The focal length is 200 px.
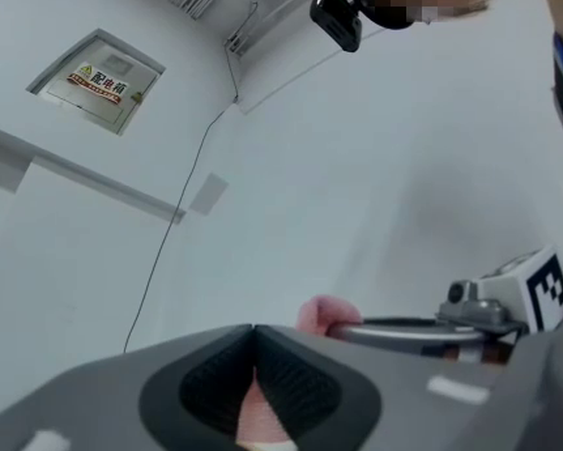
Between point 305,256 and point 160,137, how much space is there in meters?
0.794

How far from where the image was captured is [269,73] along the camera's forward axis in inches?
40.07

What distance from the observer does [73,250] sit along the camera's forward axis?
0.449 metres

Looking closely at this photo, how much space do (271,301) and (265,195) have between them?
348 millimetres

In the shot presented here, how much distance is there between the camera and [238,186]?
2.588 feet

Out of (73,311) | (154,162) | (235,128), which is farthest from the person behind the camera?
(235,128)

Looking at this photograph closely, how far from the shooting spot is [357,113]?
55.1cm

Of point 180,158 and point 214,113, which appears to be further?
point 214,113

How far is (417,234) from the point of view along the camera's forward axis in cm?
36.1

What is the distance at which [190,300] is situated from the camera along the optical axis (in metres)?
0.723

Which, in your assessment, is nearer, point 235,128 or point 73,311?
point 73,311

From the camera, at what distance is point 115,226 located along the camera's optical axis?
585 millimetres

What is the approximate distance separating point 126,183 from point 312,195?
2.217 feet

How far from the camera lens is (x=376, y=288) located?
373 mm

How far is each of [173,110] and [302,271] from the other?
0.950 m

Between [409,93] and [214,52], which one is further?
[214,52]

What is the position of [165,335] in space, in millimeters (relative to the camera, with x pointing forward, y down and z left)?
(632, 443, 447)

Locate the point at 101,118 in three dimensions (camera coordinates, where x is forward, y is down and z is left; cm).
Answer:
(55.2, -46.1, 73.0)

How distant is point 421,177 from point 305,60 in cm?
87.8

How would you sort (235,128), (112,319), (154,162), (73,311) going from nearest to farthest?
(73,311) → (112,319) → (154,162) → (235,128)

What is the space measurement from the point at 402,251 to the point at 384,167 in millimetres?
202

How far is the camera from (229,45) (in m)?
1.234

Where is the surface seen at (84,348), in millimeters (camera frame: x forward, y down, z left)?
(406, 439, 664)
